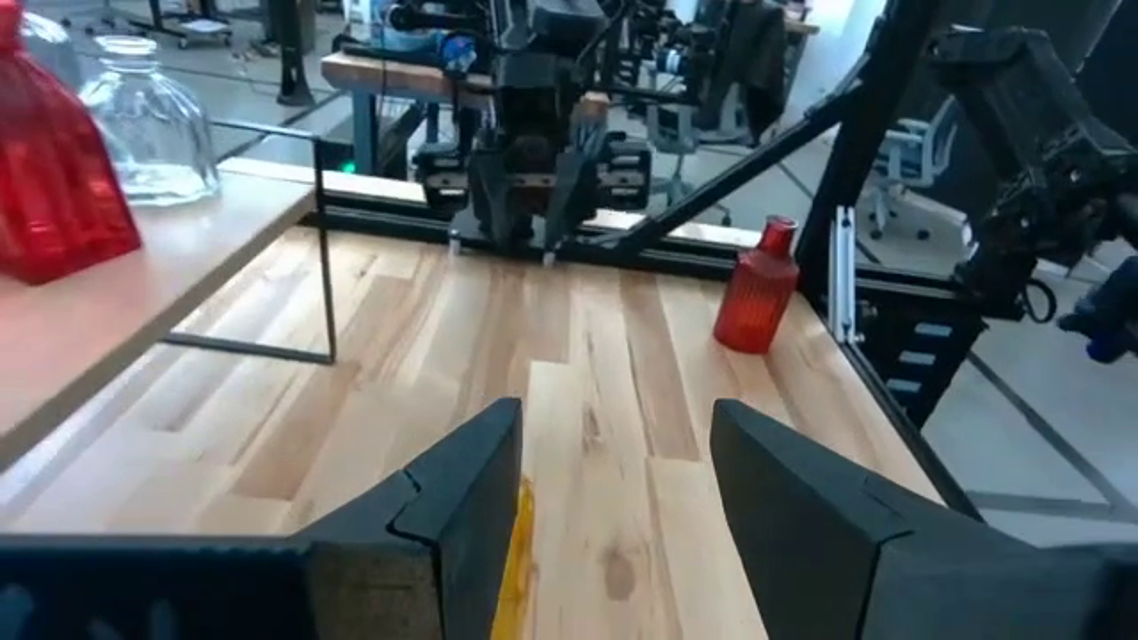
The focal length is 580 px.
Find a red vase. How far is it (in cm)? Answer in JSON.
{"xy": [765, 278], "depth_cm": 52.6}
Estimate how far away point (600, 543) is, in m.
0.351
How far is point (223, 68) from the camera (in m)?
4.344
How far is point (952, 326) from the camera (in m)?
0.709
